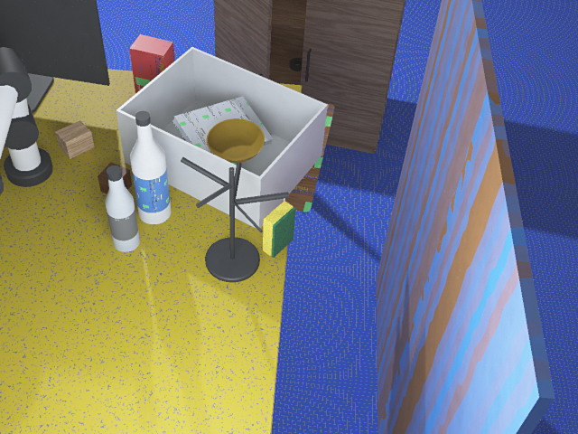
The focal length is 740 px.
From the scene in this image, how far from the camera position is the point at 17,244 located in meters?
1.674

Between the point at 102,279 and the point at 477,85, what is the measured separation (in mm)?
884

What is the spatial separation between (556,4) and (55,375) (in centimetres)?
355.1

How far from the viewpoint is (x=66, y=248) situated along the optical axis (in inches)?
65.93

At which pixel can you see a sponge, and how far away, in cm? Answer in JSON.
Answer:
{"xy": [278, 229], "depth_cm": 153.7}

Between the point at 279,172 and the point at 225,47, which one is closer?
the point at 279,172

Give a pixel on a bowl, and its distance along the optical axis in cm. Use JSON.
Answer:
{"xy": [236, 140], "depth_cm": 178.6}

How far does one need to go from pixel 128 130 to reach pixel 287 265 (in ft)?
3.815

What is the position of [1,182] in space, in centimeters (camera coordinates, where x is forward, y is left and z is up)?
(152.4, 59.1, 7.1)

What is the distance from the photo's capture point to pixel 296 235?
2889 mm

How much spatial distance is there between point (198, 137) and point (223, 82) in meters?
0.232

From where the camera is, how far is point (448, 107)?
1674 mm

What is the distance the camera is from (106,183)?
1.756m

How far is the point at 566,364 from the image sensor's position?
2569 millimetres

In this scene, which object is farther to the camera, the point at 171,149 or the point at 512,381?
the point at 171,149

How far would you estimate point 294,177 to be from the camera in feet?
5.918

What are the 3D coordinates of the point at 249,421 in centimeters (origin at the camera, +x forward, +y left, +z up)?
(142.3, 7.5, -39.2)

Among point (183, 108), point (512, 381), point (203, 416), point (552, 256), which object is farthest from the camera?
point (552, 256)

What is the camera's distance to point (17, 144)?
5.551 ft
